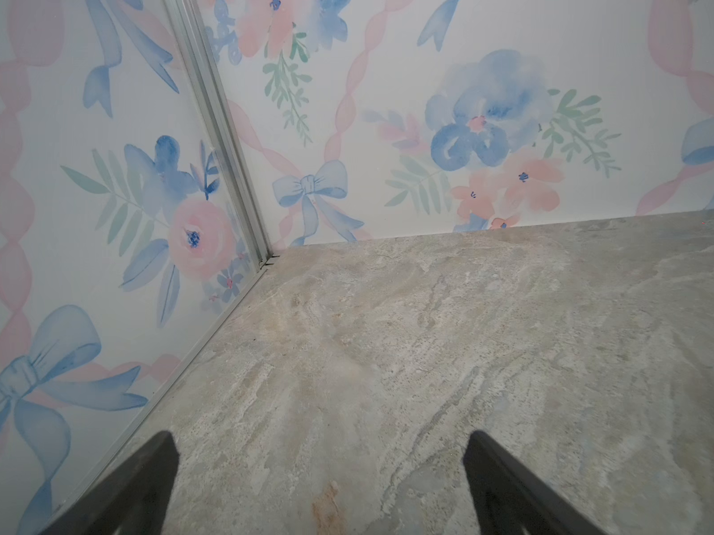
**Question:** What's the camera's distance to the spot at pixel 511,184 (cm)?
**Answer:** Roughly 47.9 centimeters.

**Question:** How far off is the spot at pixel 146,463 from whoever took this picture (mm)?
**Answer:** Maybe 72 millimeters.

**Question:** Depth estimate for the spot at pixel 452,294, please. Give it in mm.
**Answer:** Approximately 358 millimeters.

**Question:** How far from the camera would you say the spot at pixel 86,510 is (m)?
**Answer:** The depth is 0.057 meters.

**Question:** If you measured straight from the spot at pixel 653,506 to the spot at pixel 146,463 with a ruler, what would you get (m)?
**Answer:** Roughly 0.243 meters.

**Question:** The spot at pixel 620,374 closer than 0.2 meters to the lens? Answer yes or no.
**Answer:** No.

